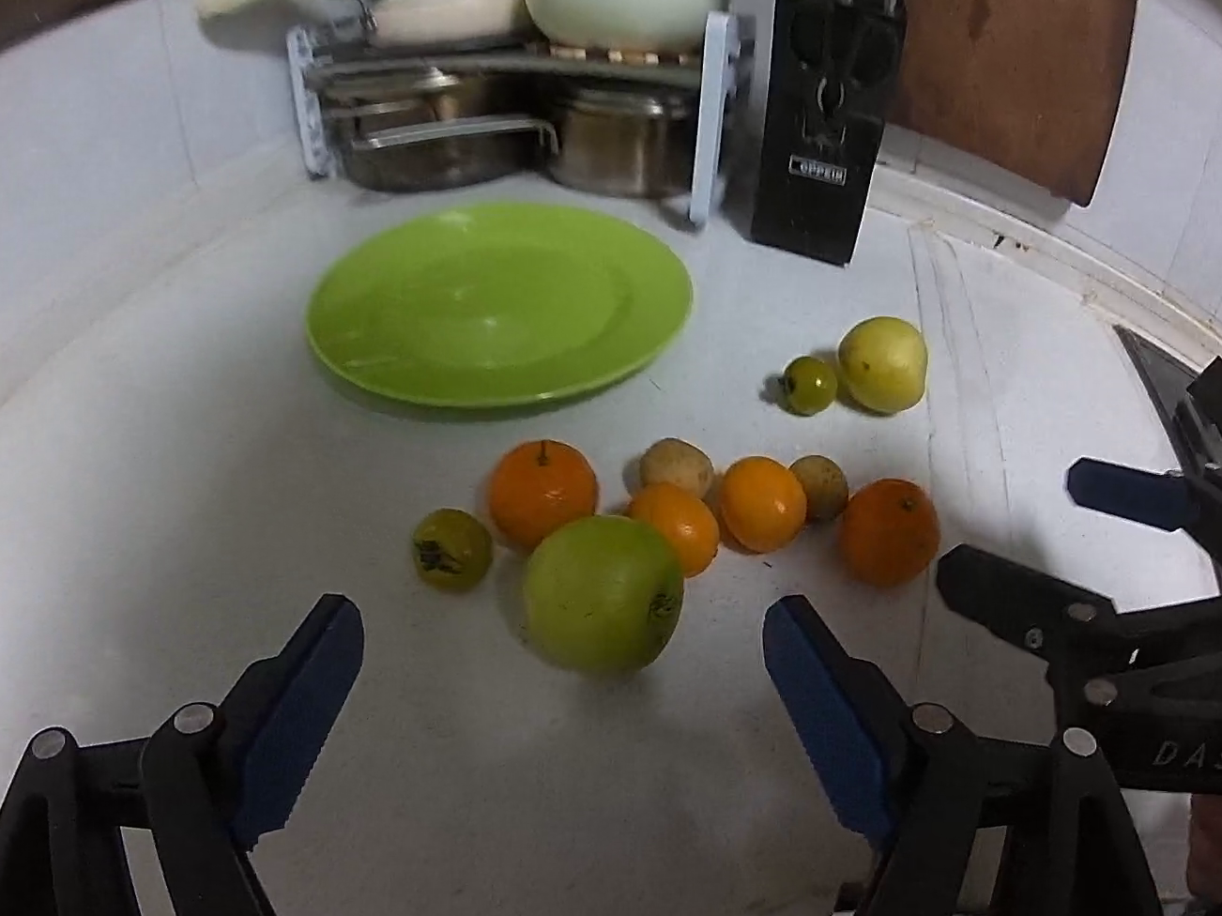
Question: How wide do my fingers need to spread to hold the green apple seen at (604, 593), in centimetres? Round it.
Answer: about 5cm

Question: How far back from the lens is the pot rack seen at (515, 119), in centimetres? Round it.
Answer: about 43cm

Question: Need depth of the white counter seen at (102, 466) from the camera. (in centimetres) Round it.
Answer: about 24cm

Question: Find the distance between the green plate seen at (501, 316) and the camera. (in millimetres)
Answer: about 320mm

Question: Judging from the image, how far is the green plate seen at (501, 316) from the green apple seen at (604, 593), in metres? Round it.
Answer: about 0.20m

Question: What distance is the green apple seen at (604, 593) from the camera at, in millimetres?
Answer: about 157mm

